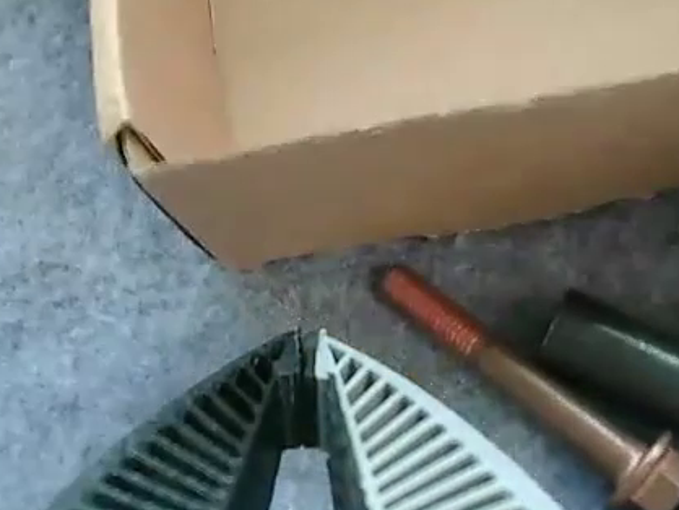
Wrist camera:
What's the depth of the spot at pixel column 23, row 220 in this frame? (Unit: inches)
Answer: 7.1
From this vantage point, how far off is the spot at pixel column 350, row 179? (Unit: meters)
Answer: 0.127
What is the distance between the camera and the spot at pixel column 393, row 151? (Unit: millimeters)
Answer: 120
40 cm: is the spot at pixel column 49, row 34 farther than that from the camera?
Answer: no
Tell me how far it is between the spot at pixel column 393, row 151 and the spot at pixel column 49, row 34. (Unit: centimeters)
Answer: 12.6
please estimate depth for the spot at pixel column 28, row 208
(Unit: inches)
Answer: 7.1
